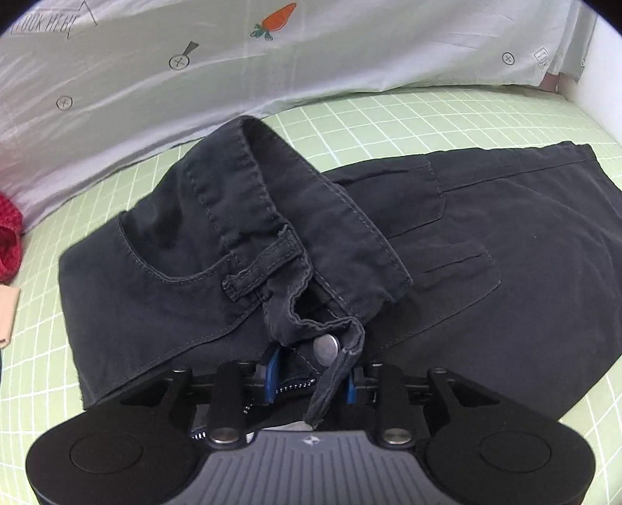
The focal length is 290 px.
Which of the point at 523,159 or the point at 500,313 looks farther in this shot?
the point at 523,159

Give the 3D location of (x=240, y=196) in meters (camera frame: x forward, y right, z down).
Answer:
(0.139, -0.036, -0.043)

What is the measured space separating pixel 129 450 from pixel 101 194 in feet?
1.459

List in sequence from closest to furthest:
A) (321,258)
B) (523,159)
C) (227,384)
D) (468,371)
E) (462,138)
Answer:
(227,384) → (321,258) → (468,371) → (523,159) → (462,138)

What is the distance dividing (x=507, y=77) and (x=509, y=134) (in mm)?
221

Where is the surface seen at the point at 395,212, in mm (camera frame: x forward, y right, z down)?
(224, 70, -56)

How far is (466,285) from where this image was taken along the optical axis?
0.187m

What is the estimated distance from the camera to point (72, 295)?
0.157 metres

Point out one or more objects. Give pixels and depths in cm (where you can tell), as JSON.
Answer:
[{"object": "round silver snap button", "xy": [325, 349]}, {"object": "red knitted cloth", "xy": [8, 237]}, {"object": "white grid", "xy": [428, 113], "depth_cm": 33.6}]

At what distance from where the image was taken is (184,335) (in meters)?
0.155

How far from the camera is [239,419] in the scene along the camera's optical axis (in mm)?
66

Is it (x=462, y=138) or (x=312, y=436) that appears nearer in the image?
(x=312, y=436)

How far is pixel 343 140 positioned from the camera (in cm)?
31.5

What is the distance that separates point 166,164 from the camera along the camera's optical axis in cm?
34.5

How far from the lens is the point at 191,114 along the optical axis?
14.04 inches

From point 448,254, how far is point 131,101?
0.450 meters

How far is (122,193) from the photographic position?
13.11 inches

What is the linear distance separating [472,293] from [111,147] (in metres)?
0.522
